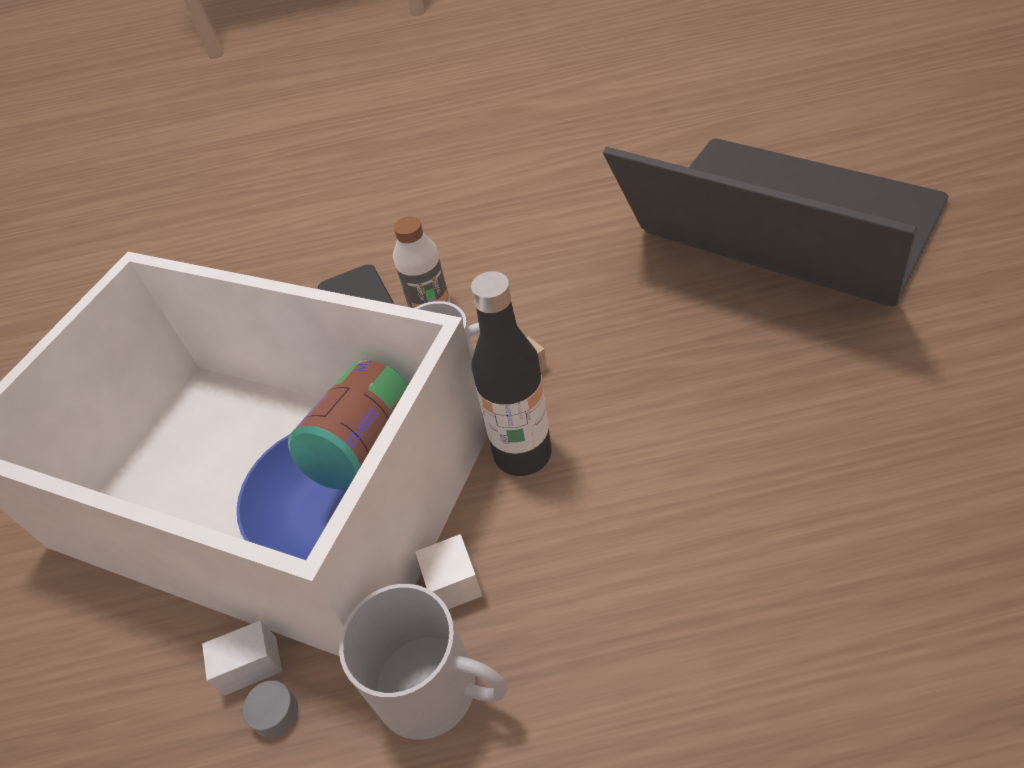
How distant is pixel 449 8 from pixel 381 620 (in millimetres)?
1210

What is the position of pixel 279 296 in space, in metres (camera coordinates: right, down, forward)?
(-0.221, -0.083, 0.743)

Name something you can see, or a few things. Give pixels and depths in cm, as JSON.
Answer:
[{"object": "block", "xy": [241, 658], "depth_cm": 64.9}, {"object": "cube", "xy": [449, 572], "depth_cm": 67.1}]

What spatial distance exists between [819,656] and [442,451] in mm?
357

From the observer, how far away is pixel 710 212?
2.733ft

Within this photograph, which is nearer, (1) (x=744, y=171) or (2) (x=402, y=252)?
(2) (x=402, y=252)

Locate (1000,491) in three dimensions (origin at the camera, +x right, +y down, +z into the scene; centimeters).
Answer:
(43.9, 9.7, 70.3)

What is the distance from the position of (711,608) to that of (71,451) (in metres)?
0.630

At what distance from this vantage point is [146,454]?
848 mm

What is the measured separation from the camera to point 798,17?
4.193 feet

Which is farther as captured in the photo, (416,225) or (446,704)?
(416,225)

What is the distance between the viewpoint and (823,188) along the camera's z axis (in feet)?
3.214

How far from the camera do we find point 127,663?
0.699m

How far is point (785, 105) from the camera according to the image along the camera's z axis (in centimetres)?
112.4

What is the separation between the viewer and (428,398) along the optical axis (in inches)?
25.80

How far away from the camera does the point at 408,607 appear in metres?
0.629

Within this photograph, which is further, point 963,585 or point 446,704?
point 963,585

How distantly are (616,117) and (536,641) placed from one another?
0.796m
